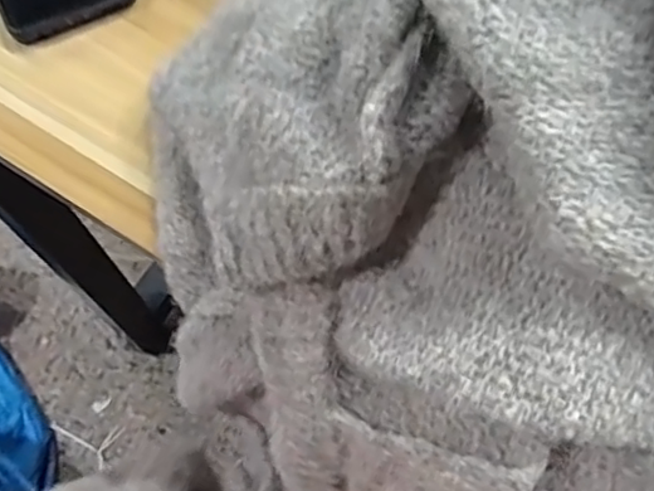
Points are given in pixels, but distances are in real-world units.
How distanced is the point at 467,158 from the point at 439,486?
0.411 feet

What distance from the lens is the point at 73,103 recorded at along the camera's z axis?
1.433ft

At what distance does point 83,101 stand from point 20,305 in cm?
76.6

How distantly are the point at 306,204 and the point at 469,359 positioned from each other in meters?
0.083

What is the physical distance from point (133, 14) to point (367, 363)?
0.271 meters

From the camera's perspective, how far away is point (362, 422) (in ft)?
0.995

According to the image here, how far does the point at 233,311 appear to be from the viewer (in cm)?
34.0

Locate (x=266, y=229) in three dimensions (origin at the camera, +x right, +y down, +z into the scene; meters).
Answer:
(-0.024, -0.006, 0.300)

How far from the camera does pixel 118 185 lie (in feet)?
1.391

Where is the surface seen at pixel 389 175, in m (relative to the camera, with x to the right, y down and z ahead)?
(0.023, -0.025, 0.278)

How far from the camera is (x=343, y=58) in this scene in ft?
0.919

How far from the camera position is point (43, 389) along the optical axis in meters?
1.063

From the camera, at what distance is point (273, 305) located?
317mm

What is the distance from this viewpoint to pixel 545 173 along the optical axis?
0.798ft

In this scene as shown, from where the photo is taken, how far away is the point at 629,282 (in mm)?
245

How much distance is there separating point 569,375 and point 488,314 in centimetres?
3.5

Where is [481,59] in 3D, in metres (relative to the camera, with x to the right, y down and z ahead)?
(0.049, -0.059, 0.249)

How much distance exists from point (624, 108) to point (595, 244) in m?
0.045
